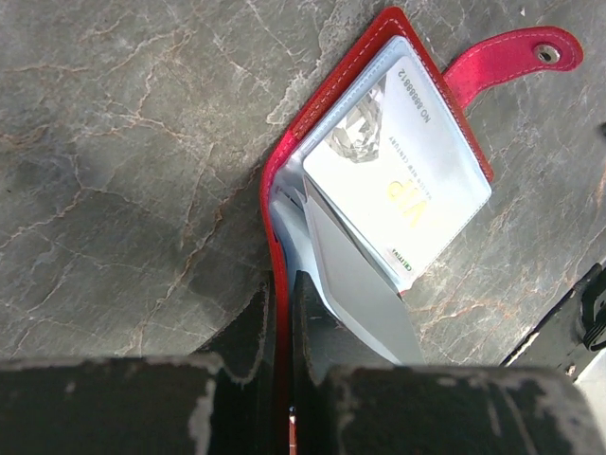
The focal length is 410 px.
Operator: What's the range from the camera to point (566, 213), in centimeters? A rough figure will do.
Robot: It's 27 cm away.
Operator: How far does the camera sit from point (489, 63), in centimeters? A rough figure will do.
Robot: It's 18 cm away.
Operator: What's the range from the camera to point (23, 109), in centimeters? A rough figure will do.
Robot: Its depth is about 10 cm.
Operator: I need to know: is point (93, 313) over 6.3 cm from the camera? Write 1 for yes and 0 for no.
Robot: 1
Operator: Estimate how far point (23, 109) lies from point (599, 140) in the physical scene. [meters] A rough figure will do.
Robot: It's about 0.30 m.
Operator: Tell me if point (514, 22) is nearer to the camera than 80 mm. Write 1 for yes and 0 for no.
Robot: 0
